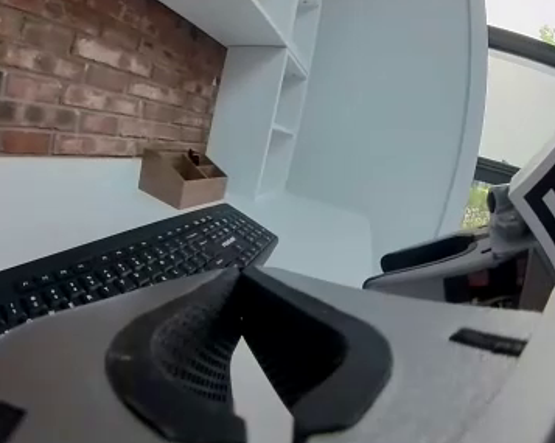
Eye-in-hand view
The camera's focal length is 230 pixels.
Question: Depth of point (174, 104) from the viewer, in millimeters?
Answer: 648

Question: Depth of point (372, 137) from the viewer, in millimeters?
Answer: 926

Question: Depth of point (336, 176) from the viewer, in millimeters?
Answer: 973

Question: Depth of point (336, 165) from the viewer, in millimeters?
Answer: 960

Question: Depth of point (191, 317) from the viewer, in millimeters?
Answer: 82

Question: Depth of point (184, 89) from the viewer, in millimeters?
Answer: 652

